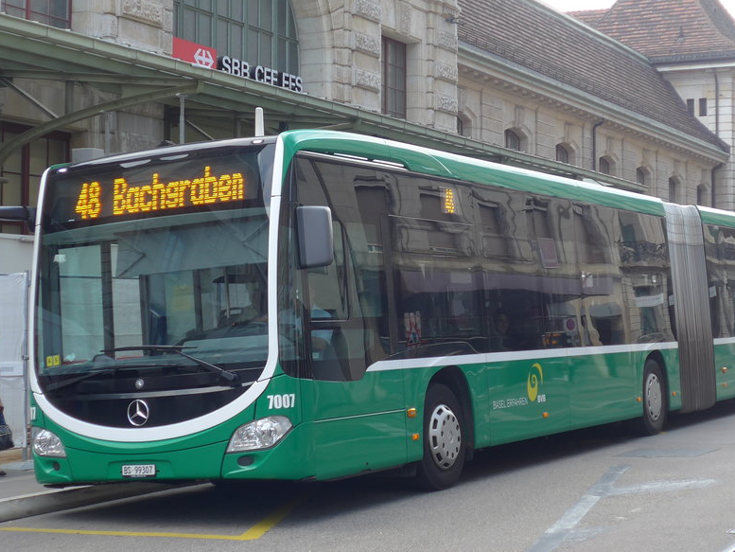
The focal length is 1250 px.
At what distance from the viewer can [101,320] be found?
9832 mm

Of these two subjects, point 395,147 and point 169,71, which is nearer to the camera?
point 395,147

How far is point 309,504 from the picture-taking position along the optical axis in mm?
10662

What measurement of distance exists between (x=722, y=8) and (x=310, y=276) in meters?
49.3

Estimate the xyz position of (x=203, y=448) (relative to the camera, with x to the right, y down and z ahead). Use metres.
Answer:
(-1.22, 1.28, 9.35)

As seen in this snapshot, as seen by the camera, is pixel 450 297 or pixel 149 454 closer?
pixel 149 454

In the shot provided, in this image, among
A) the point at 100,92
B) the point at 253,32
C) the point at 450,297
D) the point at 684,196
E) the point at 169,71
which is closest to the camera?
the point at 450,297

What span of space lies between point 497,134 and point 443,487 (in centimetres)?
2155

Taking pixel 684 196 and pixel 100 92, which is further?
pixel 684 196

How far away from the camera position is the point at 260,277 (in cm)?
931

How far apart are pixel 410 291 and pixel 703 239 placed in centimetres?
901

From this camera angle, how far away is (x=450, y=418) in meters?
11.2

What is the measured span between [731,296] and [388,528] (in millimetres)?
11308

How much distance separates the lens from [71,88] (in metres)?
17.0

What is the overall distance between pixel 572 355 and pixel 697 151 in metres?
33.1

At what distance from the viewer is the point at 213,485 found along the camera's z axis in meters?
12.2

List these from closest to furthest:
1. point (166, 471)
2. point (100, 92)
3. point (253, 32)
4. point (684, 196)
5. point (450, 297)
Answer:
point (166, 471), point (450, 297), point (100, 92), point (253, 32), point (684, 196)

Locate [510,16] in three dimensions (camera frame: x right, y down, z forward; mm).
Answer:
(4025, -7306, 34833)

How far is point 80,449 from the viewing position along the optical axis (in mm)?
9840

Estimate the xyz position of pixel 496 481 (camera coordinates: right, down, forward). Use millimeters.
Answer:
(1213, 1933, 11759)

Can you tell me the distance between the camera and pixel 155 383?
31.1 ft

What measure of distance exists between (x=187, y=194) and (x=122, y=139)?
28.5 ft

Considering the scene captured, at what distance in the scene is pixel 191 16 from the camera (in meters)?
19.9
